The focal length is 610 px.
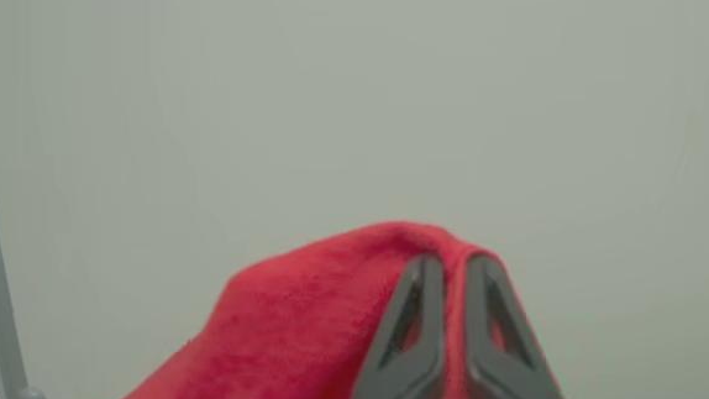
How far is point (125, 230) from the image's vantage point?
799 millimetres

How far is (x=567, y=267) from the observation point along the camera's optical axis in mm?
661

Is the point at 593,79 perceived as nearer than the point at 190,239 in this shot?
Yes

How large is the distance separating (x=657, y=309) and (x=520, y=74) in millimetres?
310

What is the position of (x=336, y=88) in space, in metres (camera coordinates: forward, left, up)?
(0.689, 0.016, 0.123)

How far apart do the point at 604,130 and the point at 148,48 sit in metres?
0.51

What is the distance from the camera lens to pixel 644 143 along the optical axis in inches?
24.03

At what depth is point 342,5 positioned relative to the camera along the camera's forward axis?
26.27 inches

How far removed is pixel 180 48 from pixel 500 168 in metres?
0.38

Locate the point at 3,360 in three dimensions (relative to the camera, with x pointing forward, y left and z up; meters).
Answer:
(0.887, 0.464, -0.216)

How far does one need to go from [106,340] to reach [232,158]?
31.1 centimetres

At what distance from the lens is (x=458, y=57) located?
646 millimetres

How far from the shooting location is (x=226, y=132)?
0.73 m

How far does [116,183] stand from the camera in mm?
786

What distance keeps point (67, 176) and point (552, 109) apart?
581 mm

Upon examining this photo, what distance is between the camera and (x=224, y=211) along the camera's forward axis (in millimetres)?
758

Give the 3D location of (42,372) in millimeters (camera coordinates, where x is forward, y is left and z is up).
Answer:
(884, 413, -234)

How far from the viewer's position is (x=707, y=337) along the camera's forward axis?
24.92 inches

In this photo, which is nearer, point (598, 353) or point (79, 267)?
point (598, 353)

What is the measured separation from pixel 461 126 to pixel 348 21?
0.16 m
